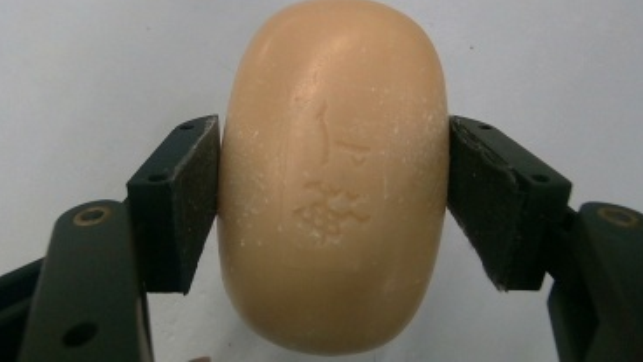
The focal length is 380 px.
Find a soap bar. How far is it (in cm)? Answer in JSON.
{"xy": [331, 191], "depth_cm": 7.8}
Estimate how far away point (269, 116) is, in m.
0.08
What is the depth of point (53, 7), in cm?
17.8
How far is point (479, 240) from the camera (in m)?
0.09
